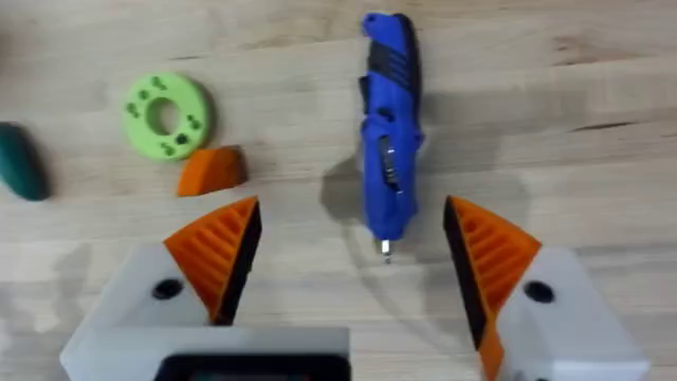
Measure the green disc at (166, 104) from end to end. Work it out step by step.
True span ~ 8.4 cm
Edge pixels: (166, 73), (166, 159)
Apparent span = 159 - 73 = 86 px
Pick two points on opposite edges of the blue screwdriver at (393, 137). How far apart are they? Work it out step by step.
True span ~ 5.3 cm
Edge pixels: (363, 138), (422, 137)
Apparent span = sqrt((422 - 363)**2 + (138 - 137)**2) = 59 px
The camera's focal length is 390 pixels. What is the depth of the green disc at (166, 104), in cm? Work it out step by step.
Distance from the camera = focal length * true span / apparent span = 390 * 8.4 / 86 = 38.1 cm
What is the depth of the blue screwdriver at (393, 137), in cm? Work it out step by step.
Distance from the camera = focal length * true span / apparent span = 390 * 5.3 / 59 = 35.0 cm
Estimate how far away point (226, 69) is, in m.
0.39
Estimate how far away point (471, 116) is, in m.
0.37
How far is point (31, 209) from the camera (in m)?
0.43
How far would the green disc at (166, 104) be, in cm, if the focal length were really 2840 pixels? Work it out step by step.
Distance from the camera = focal length * true span / apparent span = 2840 * 8.4 / 86 = 277.4 cm
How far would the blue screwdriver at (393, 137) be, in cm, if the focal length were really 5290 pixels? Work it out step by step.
Distance from the camera = focal length * true span / apparent span = 5290 * 5.3 / 59 = 475.2 cm
